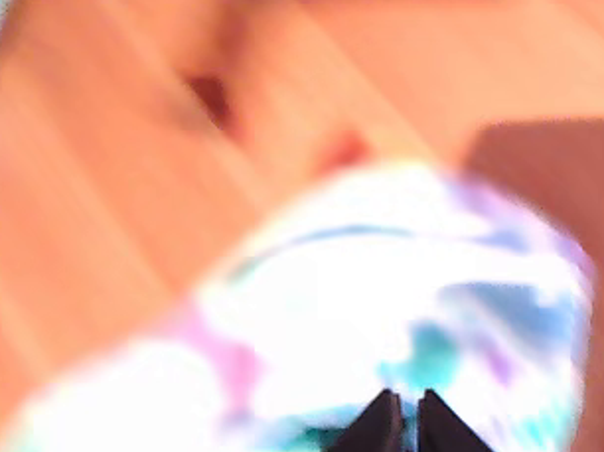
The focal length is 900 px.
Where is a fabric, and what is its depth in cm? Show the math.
Pixel: (405, 279)
Endpoints: (6, 435), (590, 305)
Apparent size = √((590 − 6)² + (435 − 305)²) = 598 px
Real size ≈ 17.1 cm
Distance from the camera = focal length × real size ÷ apparent size = 900 × 17.1 ÷ 598 = 25.7 cm
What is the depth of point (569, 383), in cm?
23.3
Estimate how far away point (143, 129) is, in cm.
30.8
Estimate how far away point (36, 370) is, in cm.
30.1
